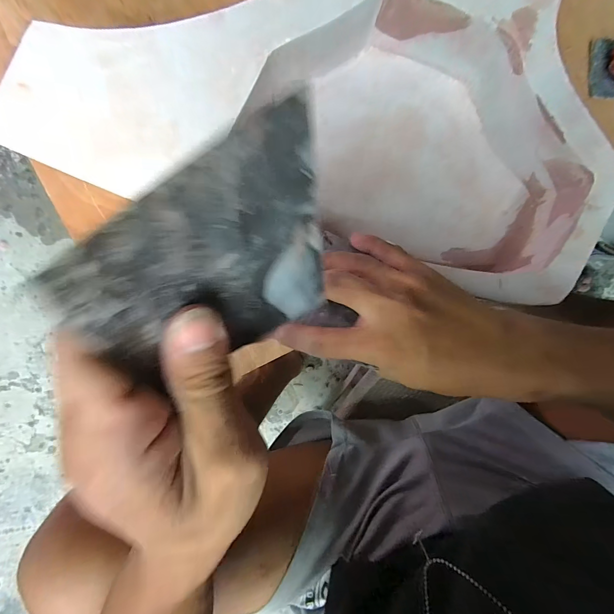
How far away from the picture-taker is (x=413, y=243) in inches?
14.79

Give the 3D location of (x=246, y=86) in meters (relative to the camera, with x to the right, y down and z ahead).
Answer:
(-0.054, -0.198, 0.289)

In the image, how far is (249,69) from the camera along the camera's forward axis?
288mm

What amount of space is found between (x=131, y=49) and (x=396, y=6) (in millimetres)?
243

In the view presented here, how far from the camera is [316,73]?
0.348m

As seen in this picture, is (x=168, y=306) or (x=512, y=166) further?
(x=512, y=166)

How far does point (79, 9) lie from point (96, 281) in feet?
1.781

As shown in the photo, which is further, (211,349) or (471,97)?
(471,97)

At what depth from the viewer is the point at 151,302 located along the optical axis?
106 mm

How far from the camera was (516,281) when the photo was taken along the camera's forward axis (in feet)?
0.999

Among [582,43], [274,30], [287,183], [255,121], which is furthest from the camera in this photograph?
[582,43]

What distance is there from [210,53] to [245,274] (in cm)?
26.5

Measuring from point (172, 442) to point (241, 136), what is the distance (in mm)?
106

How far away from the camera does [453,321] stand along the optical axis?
0.203m

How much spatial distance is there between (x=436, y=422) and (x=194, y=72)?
1.575 feet

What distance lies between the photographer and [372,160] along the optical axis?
0.372m

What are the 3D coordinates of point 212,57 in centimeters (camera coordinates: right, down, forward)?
(-8.3, -22.0, 28.4)

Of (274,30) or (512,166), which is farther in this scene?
(512,166)

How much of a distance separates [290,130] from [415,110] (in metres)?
0.337

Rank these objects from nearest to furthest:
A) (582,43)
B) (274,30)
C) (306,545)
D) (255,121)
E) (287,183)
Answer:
1. (255,121)
2. (287,183)
3. (274,30)
4. (306,545)
5. (582,43)

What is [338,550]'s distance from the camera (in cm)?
35.9

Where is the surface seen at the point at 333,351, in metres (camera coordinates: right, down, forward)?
(0.017, 0.029, 0.214)

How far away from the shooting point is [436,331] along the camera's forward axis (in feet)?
0.654
